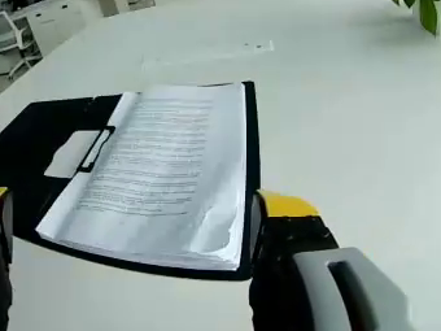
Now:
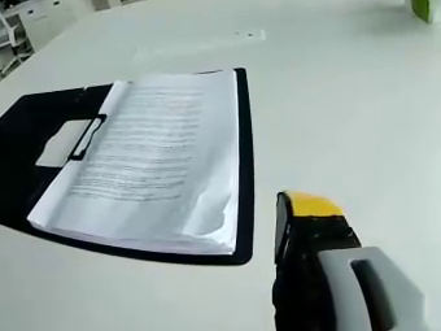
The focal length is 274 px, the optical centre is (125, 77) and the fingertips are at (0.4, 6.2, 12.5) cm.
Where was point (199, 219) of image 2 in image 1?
[206, 236]
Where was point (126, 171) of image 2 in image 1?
[134, 186]
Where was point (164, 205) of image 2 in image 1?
[171, 221]
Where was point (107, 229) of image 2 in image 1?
[114, 242]
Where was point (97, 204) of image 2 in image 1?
[105, 217]
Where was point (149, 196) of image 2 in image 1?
[157, 211]
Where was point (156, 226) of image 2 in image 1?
[163, 241]
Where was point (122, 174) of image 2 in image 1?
[130, 188]
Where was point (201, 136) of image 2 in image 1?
[209, 152]
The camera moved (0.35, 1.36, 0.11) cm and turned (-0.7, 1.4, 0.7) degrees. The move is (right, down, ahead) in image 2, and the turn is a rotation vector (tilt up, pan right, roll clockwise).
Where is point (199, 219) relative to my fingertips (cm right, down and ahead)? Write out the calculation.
Same point in image 1: (206, 236)
Lens distortion: too large to triangulate
Estimated depth ≈ 20.0 cm
Right of the camera ≈ 6.2 cm
Down from the camera ≈ 11.8 cm
Offset = (right, down, depth) - fingertips = (6.2, 11.8, 20.0) - (0.4, 6.2, 12.5) = (5.8, 5.6, 7.5) cm
Is that point where the fingertips would close? no
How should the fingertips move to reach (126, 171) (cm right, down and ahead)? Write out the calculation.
Same point in image 1: (134, 186)
Lens distortion: too large to triangulate
Estimated depth ≈ 29.3 cm
Right of the camera ≈ 0.1 cm
Down from the camera ≈ 10.5 cm
Offset = (right, down, depth) - fingertips = (0.1, 10.5, 29.3) - (0.4, 6.2, 12.5) = (-0.3, 4.3, 16.8) cm
Is that point where the fingertips would close? no
